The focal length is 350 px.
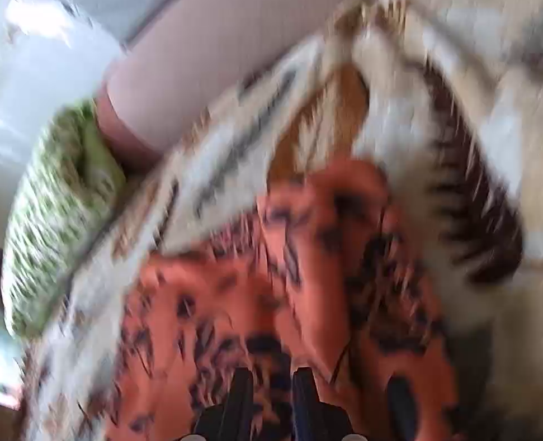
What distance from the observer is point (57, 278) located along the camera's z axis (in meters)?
0.628

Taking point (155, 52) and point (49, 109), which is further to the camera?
point (49, 109)

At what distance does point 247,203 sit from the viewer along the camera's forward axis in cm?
34.3

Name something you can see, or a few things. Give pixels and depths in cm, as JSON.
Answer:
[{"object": "orange fabric", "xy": [262, 283], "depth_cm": 19.8}]

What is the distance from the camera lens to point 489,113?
6.65 inches

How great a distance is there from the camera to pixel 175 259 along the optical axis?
0.939ft

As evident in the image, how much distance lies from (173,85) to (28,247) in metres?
0.444

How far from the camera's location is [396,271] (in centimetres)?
15.8

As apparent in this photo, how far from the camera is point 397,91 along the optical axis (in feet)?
0.891

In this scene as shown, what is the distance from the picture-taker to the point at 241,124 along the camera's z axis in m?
0.452

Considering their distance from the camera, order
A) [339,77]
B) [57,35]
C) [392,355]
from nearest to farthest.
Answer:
[392,355] < [339,77] < [57,35]

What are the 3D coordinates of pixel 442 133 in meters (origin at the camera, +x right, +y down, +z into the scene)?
(0.120, -0.067, 0.220)

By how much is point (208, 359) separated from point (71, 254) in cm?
55.9

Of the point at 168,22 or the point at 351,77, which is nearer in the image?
the point at 351,77

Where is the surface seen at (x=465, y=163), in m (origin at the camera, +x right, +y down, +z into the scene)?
(0.122, -0.041, 0.192)

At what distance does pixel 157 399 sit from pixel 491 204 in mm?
244

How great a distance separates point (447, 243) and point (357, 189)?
6.1 centimetres

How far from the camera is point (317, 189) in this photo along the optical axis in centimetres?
20.3
